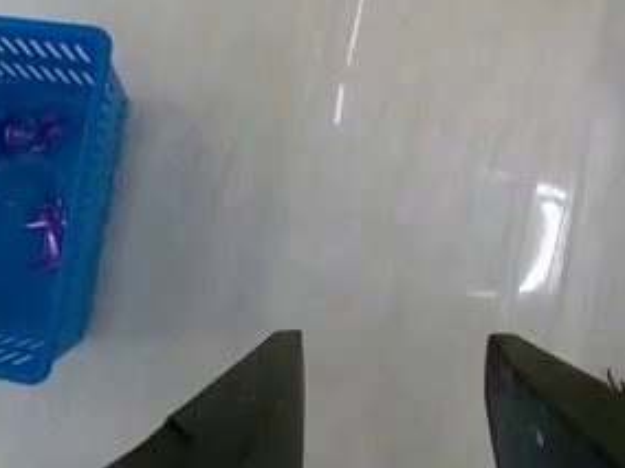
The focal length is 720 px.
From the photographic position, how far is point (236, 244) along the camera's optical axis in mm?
346

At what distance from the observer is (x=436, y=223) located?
0.335 m

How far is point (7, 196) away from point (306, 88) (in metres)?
0.159

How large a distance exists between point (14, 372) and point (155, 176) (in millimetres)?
115

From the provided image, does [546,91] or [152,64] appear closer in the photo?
[546,91]

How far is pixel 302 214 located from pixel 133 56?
0.119m

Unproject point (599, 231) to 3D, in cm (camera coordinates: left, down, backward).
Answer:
(-13.3, -0.1, -32.6)

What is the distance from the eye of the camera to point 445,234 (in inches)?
13.15

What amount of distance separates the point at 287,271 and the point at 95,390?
0.359 feet

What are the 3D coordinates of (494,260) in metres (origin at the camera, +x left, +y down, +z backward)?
(-0.085, 0.012, -0.330)

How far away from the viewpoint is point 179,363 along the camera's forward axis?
0.343 metres

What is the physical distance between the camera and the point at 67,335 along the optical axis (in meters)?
0.315

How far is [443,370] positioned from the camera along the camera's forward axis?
0.327 m

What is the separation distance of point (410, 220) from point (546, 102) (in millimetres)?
86

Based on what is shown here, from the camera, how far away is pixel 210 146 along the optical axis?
35.3 cm

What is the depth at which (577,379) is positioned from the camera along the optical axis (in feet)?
0.287

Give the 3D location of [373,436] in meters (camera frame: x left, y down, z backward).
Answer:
(-0.028, 0.094, -0.328)

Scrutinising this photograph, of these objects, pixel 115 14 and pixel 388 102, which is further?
pixel 115 14

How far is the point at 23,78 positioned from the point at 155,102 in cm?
6.7

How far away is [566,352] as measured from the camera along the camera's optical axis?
12.65 inches

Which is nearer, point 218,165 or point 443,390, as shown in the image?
point 443,390
